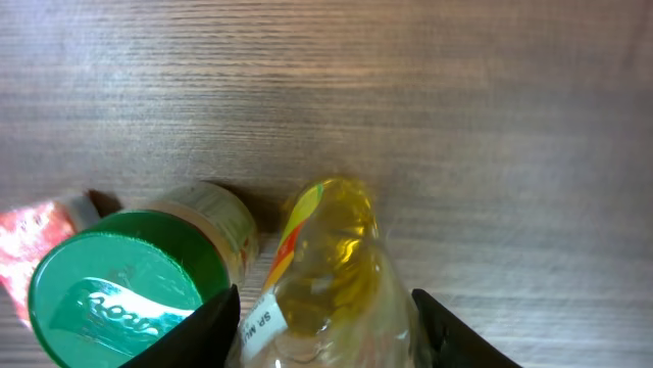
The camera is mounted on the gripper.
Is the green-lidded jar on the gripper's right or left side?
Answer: left
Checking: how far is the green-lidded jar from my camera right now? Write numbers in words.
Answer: eleven centimetres
